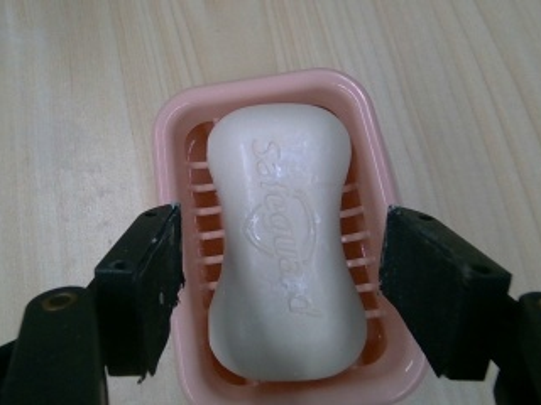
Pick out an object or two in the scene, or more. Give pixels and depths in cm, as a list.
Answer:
- pink slotted soap dish (168, 134): 13.6 cm

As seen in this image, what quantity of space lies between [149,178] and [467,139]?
0.488 ft

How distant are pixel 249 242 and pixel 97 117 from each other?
11.1 cm

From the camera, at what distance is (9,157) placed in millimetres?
167

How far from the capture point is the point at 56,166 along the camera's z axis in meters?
0.167

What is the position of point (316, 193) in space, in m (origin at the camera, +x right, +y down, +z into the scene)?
(0.014, -0.003, 0.118)

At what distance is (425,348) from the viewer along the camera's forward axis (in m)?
0.080

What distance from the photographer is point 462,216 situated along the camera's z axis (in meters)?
0.169

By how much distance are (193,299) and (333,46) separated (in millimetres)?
139

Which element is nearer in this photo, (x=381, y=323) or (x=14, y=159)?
(x=381, y=323)

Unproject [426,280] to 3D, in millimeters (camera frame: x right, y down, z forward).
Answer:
(33, 17, 80)

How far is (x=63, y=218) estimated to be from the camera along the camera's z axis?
0.162 metres

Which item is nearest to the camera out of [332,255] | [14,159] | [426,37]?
[332,255]

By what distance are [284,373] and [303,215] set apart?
0.049 meters

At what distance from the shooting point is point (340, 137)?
128 millimetres

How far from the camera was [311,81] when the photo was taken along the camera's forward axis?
0.143 m

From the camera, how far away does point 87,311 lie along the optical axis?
60 mm

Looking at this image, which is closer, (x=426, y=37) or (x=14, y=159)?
(x=14, y=159)
